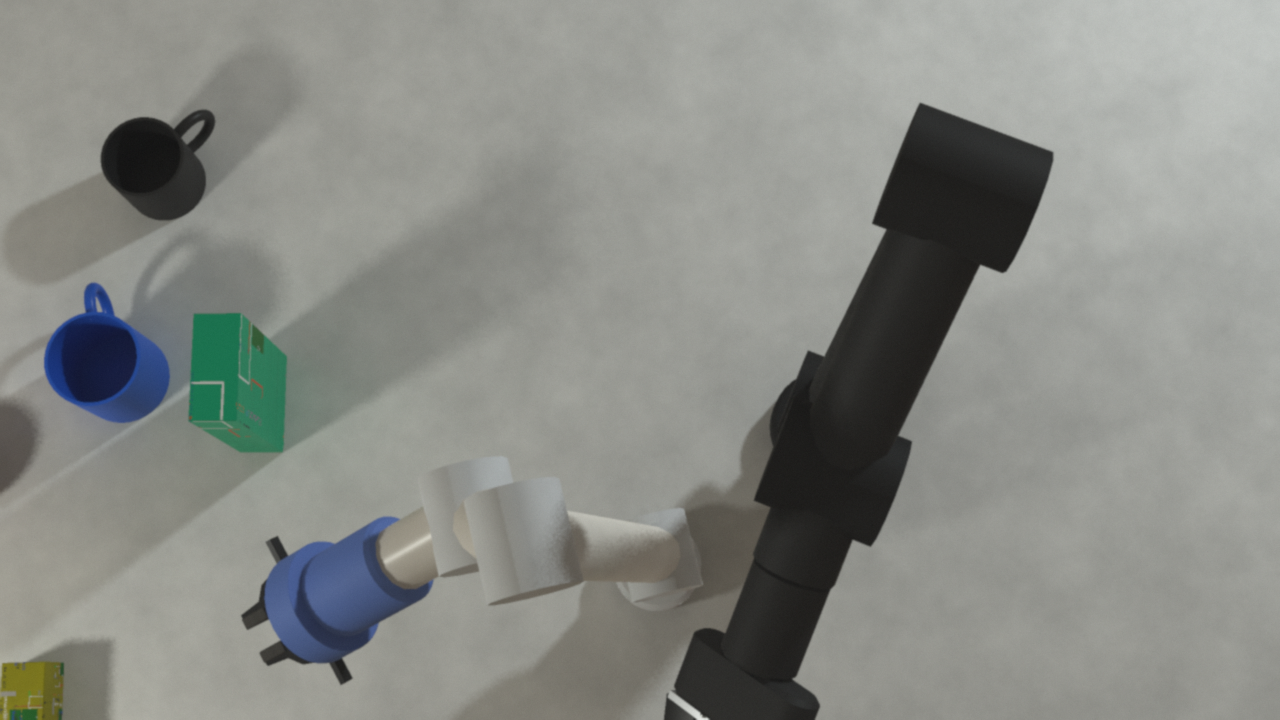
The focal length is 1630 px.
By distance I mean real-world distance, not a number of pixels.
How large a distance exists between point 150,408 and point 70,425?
3.04 inches

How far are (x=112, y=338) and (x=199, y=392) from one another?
230 mm

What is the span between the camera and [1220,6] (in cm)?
156.6

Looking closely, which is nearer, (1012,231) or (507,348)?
(1012,231)

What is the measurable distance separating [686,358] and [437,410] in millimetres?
232

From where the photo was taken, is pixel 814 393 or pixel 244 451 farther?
pixel 244 451

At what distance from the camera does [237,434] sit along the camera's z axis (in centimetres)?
137.8

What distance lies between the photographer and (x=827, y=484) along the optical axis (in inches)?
39.64

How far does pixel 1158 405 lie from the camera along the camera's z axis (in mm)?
1489

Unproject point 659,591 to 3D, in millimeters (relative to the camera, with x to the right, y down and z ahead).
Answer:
(15, 183, 1294)

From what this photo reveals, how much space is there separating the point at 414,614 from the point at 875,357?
25.14 inches

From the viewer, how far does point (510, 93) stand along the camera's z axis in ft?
5.08

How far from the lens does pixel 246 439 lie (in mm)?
1406

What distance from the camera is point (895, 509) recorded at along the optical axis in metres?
1.47

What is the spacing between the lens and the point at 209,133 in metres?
1.52

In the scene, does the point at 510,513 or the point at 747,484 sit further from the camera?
the point at 747,484

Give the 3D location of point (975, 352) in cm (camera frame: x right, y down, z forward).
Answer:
(30.8, -0.7, 149.9)
